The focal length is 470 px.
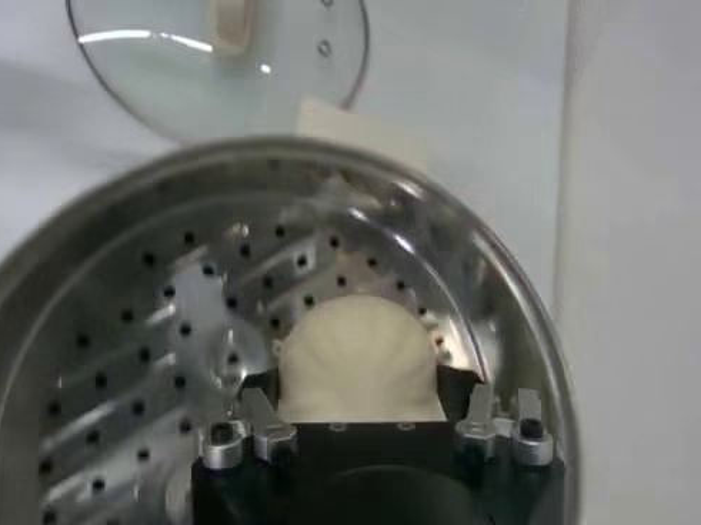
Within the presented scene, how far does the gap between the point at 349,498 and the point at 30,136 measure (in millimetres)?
416

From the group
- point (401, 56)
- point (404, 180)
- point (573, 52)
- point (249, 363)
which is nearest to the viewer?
point (404, 180)

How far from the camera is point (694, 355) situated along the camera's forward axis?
1.847 ft

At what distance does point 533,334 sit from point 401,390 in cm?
8.4

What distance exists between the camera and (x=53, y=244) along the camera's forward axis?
19.1 cm

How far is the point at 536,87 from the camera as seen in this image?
567 millimetres

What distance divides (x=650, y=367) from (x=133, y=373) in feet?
1.80

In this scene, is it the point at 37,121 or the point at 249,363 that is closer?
the point at 249,363

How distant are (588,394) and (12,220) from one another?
579 mm

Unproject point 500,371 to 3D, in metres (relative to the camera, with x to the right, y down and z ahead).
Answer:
(0.092, 0.067, 0.288)

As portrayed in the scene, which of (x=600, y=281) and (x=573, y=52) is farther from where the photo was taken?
(x=573, y=52)

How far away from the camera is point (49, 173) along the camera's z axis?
1.283 ft

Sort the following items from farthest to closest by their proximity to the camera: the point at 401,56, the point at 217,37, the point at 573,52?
the point at 573,52
the point at 401,56
the point at 217,37

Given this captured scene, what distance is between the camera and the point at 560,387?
251 millimetres

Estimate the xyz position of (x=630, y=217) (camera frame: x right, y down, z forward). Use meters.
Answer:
(0.323, -0.052, 0.548)

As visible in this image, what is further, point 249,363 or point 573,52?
point 573,52

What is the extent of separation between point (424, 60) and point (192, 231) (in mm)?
369

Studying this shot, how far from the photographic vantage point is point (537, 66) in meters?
0.57

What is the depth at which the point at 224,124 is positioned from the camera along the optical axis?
1.457 ft

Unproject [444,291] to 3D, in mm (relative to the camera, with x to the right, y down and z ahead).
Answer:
(60, 19, 302)

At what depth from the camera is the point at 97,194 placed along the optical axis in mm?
198

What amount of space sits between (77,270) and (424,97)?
0.40 m

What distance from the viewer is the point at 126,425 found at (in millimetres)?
244
